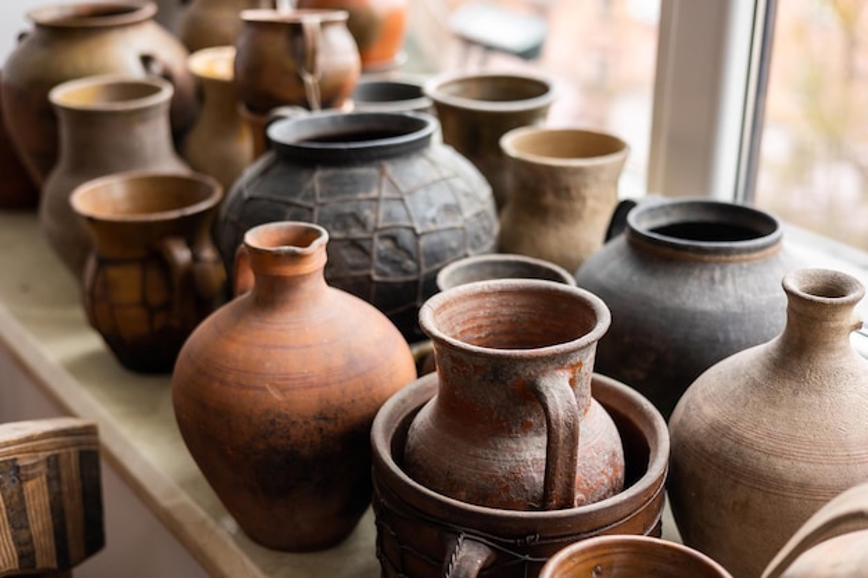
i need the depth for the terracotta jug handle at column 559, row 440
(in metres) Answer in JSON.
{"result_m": 1.24}
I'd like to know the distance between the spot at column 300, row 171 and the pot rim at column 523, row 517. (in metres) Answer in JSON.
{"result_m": 0.51}
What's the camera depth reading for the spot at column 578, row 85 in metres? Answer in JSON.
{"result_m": 2.53}
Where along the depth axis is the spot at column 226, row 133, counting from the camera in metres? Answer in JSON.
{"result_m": 2.07}
